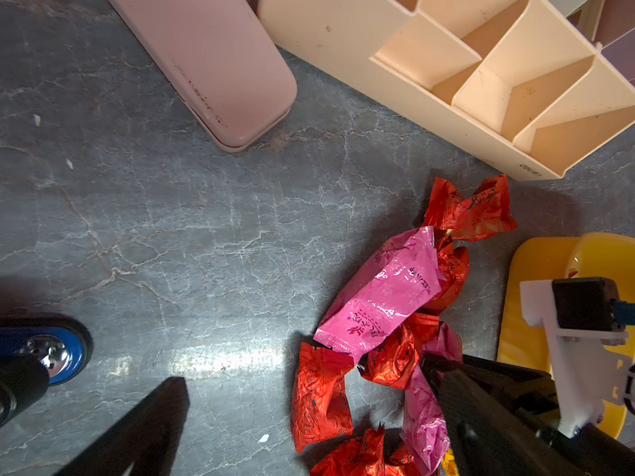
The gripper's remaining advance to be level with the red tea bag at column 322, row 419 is 7 cm.
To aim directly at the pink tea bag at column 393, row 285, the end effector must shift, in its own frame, down.
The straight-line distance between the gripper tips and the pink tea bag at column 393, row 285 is 14 cm.
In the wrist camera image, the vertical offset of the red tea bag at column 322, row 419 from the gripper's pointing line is 13 cm down.
